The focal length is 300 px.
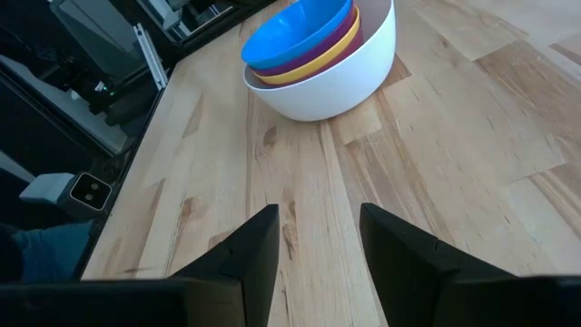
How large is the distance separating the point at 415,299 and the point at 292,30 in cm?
31.8

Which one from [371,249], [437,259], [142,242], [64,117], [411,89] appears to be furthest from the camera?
[64,117]

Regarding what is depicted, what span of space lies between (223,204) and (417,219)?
179 millimetres

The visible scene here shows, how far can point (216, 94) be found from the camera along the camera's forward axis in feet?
1.532

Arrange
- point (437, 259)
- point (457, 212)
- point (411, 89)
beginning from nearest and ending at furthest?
point (437, 259)
point (457, 212)
point (411, 89)

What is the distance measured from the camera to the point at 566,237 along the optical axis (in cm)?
14.7

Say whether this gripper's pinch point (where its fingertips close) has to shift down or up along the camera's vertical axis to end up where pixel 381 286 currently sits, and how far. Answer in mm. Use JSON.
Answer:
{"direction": "down", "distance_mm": 17}

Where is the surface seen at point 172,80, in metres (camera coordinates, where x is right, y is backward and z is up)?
(-0.255, -0.627, 0.180)

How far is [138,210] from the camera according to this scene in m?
0.362

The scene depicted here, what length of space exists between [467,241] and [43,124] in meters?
2.547

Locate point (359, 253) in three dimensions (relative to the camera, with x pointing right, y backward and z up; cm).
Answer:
(4.4, -19.3, -5.8)

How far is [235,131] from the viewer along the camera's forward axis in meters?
0.366

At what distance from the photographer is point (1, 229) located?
768 millimetres

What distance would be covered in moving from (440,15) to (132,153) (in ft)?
1.561

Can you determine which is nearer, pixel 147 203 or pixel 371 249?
pixel 371 249

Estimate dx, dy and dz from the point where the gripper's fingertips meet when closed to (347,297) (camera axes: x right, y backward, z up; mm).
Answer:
(23, -71, -63)

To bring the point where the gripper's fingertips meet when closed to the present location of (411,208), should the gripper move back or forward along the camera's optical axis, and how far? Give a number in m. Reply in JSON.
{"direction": "forward", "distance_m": 0.086}

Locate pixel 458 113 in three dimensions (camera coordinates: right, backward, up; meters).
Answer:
(0.126, -0.222, 0.038)

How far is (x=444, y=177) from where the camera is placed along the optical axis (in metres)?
0.197

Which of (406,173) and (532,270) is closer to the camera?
(532,270)

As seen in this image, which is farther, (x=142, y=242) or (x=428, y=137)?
(x=142, y=242)

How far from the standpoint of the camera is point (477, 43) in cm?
25.9

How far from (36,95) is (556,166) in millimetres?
2677

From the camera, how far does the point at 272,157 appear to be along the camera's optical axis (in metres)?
0.298

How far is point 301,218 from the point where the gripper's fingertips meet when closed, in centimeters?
12.6

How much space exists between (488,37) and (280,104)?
0.192 meters

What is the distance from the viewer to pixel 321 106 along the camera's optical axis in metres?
0.256
